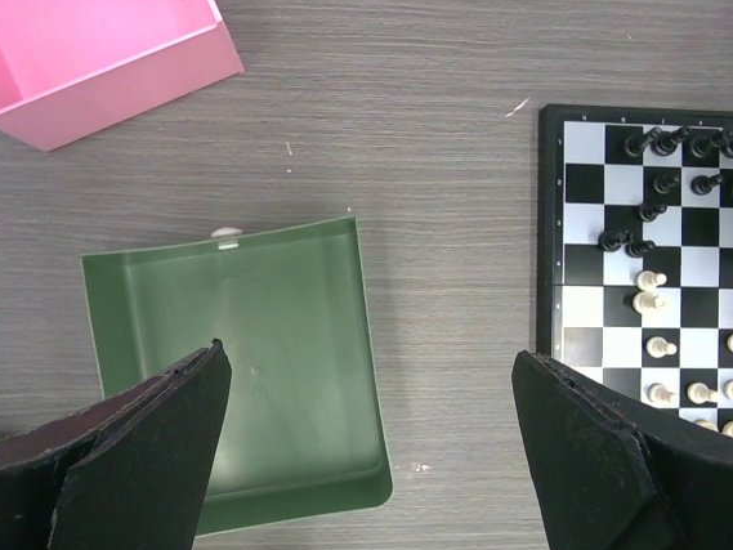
Please report the distance between the lens and the board at x=709, y=237. In inches, please. Round it. Number only. 16
What's the left-right separation from the fingertips to the board at x=709, y=237 in inches? Round it. right: 10
Determine whether the black pawn at x=702, y=183 is within 28 inches of the end-effector fingertips. Yes.
Can you tell me the distance from the gripper's fingers to the green tray at x=278, y=295 in inches? Round it. Number only. 10
Which direction and how far sideways to align the fingertips with the white pawn at x=657, y=347 in inches? Round it. right: 9
Ignoring left-right and up-down, how far ahead of the fingers along the gripper's axis is the white pawn at x=657, y=347 in inches? Round it. Number only. 5
